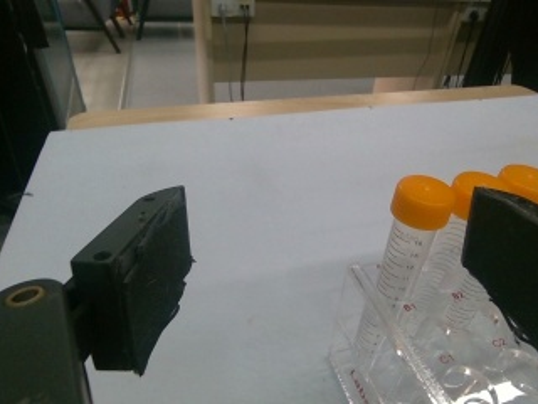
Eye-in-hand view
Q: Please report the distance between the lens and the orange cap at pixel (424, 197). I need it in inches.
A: 4.9
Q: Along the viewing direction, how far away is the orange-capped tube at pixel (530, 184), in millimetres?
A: 137
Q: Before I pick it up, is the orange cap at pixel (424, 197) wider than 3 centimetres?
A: No
